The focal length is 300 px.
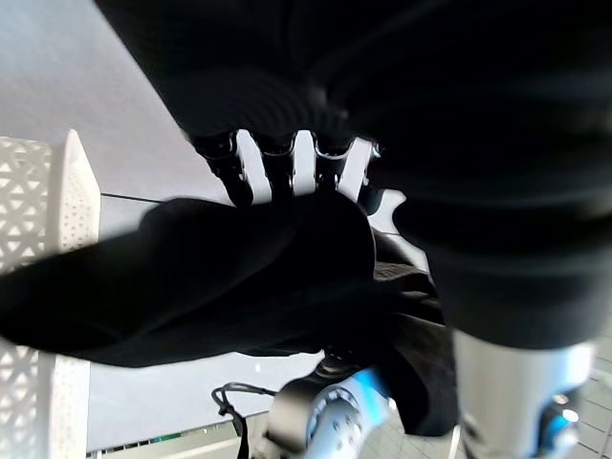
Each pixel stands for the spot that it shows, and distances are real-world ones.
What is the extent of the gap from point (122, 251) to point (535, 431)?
7.59 inches

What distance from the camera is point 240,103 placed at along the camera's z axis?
3.56 inches

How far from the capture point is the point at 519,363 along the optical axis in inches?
3.66

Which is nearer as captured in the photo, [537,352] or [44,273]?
[537,352]

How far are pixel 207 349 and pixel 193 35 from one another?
148 mm

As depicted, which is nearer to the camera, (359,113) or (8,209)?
(359,113)

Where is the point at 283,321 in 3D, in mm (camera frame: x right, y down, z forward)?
(-16, 42, 168)

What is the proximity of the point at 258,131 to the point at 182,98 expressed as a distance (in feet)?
0.08

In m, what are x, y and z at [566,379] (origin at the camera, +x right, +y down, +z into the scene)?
(0.083, 0.044, 0.098)

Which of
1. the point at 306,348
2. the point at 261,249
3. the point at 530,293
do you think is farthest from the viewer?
the point at 306,348

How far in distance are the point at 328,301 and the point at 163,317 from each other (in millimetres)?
87

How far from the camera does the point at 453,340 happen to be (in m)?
0.12

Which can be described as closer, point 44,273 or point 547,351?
point 547,351

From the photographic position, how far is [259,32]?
0.07m

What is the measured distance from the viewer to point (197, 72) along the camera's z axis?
0.265 feet

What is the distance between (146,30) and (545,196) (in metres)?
0.09

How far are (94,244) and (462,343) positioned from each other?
0.18m

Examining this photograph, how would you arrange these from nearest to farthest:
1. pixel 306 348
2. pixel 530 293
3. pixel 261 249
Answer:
1. pixel 530 293
2. pixel 261 249
3. pixel 306 348

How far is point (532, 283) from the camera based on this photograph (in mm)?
63

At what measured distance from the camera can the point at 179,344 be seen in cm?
16.1

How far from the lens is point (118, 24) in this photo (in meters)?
0.07

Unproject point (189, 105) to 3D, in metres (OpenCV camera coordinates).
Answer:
(-0.039, -0.044, 0.095)

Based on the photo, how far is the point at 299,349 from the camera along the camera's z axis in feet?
0.72
